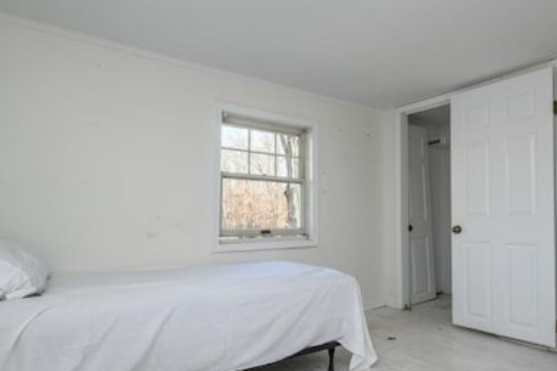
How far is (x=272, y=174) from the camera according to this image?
377cm

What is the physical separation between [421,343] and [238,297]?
6.10 ft

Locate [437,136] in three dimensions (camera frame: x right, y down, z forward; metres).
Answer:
(2.33, -0.70, 5.10)

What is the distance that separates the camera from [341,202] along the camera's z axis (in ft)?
13.3

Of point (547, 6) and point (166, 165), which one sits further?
point (166, 165)

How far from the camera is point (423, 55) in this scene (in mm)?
2913

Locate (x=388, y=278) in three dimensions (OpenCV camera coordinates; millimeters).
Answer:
(1379, 1154, 4280)

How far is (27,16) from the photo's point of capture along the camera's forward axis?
8.92 ft

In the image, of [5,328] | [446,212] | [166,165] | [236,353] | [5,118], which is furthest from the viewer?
[446,212]

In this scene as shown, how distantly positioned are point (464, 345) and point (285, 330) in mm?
1743

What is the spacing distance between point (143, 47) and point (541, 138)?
328 centimetres

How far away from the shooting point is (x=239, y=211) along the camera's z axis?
355 cm

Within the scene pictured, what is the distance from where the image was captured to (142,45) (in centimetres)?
303

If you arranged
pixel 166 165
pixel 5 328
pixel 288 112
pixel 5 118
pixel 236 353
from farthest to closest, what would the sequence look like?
pixel 288 112 → pixel 166 165 → pixel 5 118 → pixel 236 353 → pixel 5 328

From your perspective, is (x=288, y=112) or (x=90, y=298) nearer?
(x=90, y=298)

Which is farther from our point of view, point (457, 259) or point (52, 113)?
point (457, 259)

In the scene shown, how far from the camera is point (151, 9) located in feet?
8.30

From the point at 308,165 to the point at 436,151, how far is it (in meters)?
2.33

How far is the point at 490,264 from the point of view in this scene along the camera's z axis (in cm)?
313

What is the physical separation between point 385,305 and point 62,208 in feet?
11.3

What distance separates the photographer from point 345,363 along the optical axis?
8.92ft

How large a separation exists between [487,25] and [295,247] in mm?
2479

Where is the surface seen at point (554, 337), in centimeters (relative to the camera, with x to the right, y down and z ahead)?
(229, 125, 264)
